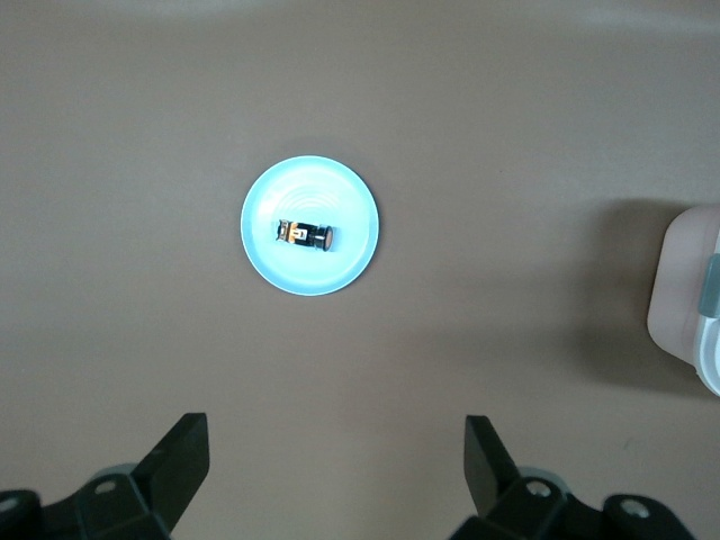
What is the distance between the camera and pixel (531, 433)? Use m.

0.612 metres

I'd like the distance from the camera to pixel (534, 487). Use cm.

10.4 centimetres

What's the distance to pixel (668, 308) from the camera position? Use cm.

52.5 centimetres

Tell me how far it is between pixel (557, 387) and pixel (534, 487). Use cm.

55.9 centimetres

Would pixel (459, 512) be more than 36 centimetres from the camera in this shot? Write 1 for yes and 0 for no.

1

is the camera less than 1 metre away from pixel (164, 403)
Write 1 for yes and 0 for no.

1

